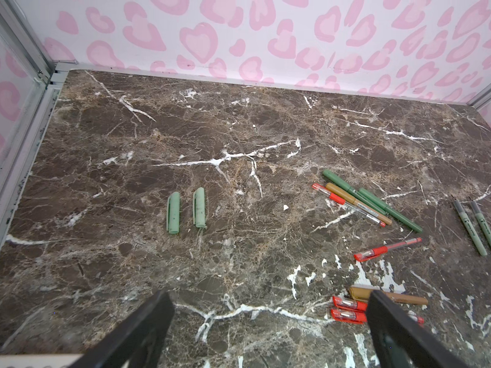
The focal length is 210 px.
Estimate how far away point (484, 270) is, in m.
0.394
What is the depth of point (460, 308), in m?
0.347
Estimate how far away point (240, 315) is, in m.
0.270
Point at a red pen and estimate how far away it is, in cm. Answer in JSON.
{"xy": [376, 252], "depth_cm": 34.6}
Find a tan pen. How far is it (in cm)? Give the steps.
Location: (330, 185)
Edges: (326, 183), (391, 224)
Size in pixels = √((391 - 326)² + (224 - 183)²) = 77 px
True size ≈ 14.0 cm
Distance from the camera = focal length · true size / size in pixels = 210 · 14.0 / 77 = 38.2 cm
